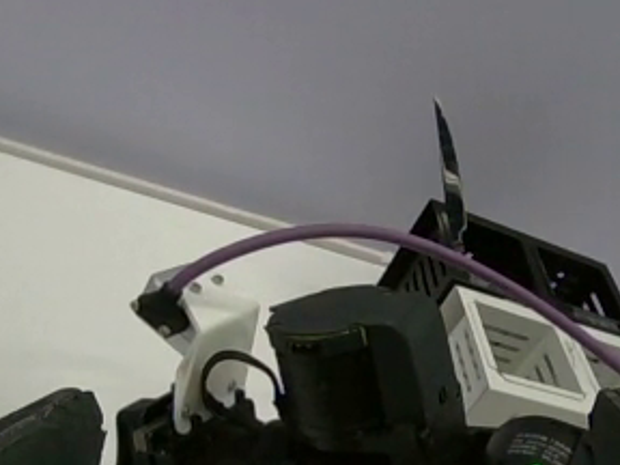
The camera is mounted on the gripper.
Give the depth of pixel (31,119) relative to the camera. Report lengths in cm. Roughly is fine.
The camera is 76 centimetres from pixel (31,119).

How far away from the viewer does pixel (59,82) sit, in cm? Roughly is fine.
Maybe 75 centimetres.

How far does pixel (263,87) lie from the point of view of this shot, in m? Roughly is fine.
About 0.77 metres from the camera.

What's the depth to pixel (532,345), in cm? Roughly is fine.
64 centimetres.

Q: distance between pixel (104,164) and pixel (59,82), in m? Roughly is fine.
Approximately 0.09 metres.

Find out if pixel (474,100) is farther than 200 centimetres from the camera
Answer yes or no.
No

